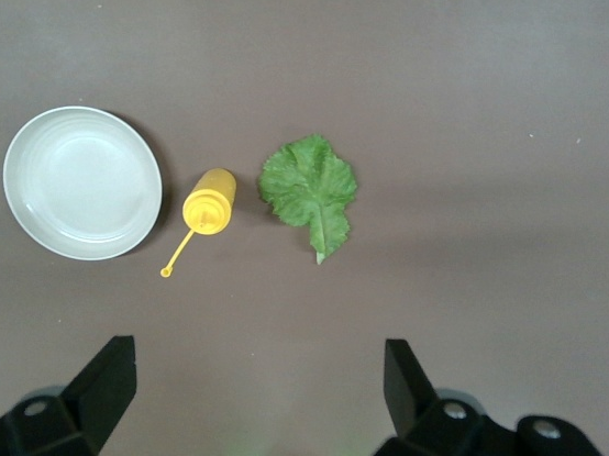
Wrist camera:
> The lettuce leaf near (311, 190) — how far ahead of the fingertips along the approach axis?
0.375 m
> The lettuce leaf near (311, 190) is to the right of the end effector, true? True or false?
true
> What's the left/right, up/down, in/out move that gets the jaws onto the yellow mustard bottle near (208, 203)?
left by 0.069 m, then up by 0.020 m, then forward by 0.259 m
> What vertical correction in the tool frame aligns the tool tip with the lettuce leaf near (311, 190)?
up by 0.021 m
